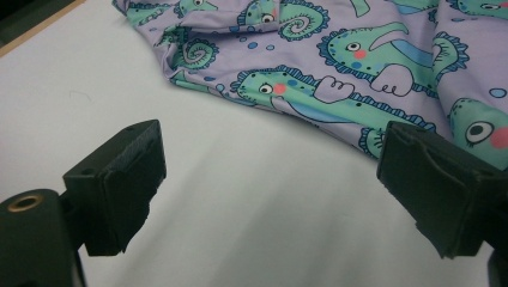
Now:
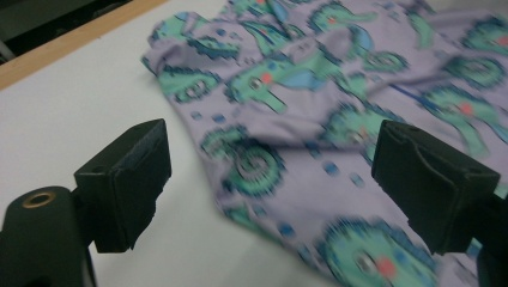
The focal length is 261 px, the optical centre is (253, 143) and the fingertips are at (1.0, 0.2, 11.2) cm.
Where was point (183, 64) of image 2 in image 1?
[145, 1]
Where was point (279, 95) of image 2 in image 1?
[214, 2]
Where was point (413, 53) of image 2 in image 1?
out of view
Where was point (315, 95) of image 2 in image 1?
out of view
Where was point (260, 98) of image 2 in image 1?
[200, 8]
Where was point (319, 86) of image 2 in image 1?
out of view
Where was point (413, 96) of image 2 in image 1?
out of view
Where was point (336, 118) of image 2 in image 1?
[252, 6]
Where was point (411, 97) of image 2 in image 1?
out of view
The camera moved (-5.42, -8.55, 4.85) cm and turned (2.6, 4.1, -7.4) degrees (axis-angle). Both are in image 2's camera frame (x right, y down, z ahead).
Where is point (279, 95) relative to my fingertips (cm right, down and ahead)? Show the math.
Same point in image 1: (214, 2)
Lens distortion: small
Without the rotation = (214, 2) rotated by (-2.6, -4.1, 7.4) degrees = (213, 11)
Shift in y = 11 - 95 = -84 px
Pixels from centre = 11 - 143 = -132 px
Depth = (focal length * move down - pixels from centre * move ahead) / shift = (261 * (-8.55) - (-132) * 4.85) / (-84) = (-2231.55 - (-640.2)) / (-84) = -1591.35 / (-84) = 18.9 cm
Right of the camera = (x - centre x) * depth / focal length = (279 - 253) * 18.9 / 261 = 1.9 cm
Down from the camera = (y - centre y) * depth / focal length = (95 - 143) * 18.9 / 261 = -3.5 cm
From the fingertips = (right, down, depth) - fingertips = (1.9, -3.5, 18.9) - (1.0, 0.2, 11.2) = (0.9, -3.7, 7.7) cm
Would the fingertips close on that exact spot? no
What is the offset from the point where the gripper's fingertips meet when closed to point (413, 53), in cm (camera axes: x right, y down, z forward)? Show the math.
Same point in image 1: out of view, so can't triangulate
Estimated depth: about 22.6 cm
Right of the camera: about 14.0 cm
Down from the camera: about -8.0 cm
From the fingertips = (right, down, depth) - fingertips = (14.0, -8.0, 22.6) - (1.0, 0.2, 11.2) = (13.0, -8.2, 11.4) cm
Would the fingertips close on that exact spot? no
